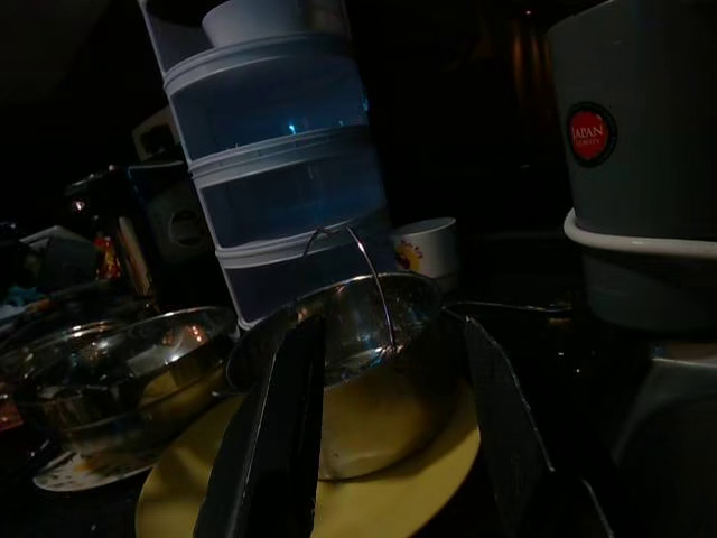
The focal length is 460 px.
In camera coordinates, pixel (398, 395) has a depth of 0.250 meters.
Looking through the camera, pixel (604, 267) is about 0.362 meters away.
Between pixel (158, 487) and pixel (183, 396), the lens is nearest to pixel (158, 487).
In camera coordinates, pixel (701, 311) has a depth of 0.327 meters.
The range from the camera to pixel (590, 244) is 0.348 meters.
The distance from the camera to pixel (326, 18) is 0.512 meters.
